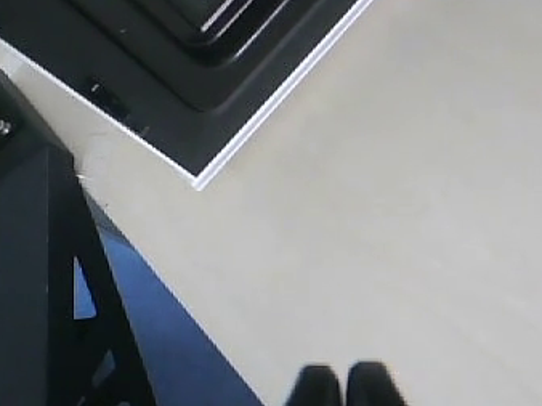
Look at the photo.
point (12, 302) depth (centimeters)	47.5
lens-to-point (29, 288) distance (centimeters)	47.2
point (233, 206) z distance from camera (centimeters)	43.4
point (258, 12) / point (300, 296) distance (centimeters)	14.1
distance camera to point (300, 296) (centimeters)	39.0
